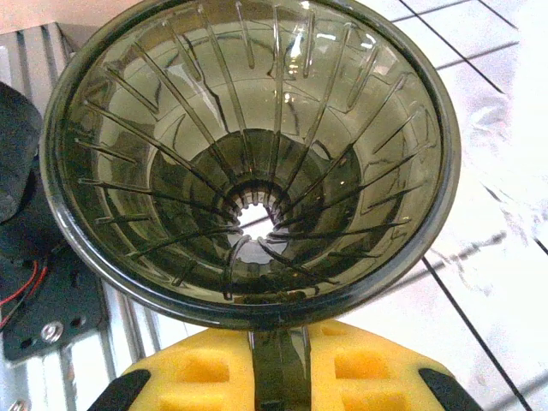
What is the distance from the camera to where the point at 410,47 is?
9.1 centimetres

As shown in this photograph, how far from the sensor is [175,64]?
0.113 meters

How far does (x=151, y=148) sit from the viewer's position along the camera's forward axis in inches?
4.82

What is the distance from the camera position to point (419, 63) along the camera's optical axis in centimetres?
9.0

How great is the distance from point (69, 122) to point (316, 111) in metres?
0.083

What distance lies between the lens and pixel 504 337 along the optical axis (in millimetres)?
251

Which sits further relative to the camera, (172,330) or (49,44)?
(49,44)

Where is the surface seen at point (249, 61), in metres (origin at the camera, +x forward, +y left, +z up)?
(0.120, 0.009, 0.052)

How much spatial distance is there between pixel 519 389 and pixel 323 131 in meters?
0.240

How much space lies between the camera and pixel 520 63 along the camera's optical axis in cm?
40.1

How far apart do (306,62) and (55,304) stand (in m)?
0.256

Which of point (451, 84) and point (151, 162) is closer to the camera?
point (151, 162)

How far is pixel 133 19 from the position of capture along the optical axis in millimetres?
94

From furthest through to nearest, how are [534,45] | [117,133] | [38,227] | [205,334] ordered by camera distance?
[534,45]
[38,227]
[117,133]
[205,334]

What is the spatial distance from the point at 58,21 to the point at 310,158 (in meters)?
0.475

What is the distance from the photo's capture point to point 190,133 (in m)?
0.137

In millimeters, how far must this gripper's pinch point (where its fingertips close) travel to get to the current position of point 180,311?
38

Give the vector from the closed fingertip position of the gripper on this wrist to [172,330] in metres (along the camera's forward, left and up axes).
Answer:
(0.157, 0.077, -0.056)

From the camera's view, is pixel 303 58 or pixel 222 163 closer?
pixel 303 58

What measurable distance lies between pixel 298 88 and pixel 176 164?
5.6 centimetres

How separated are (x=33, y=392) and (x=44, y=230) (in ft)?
0.369

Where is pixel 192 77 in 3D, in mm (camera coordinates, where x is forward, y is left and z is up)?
(121, 29, 47)

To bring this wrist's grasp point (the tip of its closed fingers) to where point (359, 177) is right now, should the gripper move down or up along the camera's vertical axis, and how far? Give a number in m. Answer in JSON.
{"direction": "up", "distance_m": 0.046}

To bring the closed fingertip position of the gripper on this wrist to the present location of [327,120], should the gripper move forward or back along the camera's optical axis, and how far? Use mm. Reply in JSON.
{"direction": "forward", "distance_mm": 36}

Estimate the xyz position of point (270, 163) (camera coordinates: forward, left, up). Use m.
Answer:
(0.162, 0.002, 0.022)

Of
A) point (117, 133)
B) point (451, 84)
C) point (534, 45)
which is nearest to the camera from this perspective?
point (117, 133)

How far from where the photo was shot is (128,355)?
244mm
